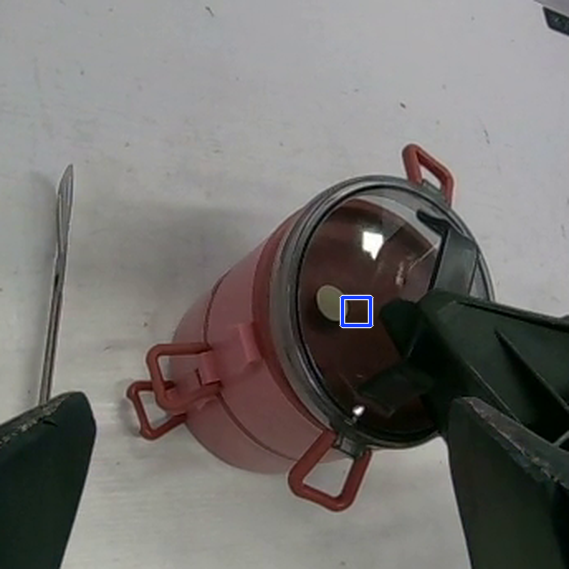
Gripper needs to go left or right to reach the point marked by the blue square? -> Right.
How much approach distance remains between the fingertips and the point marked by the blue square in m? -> 0.155 m.
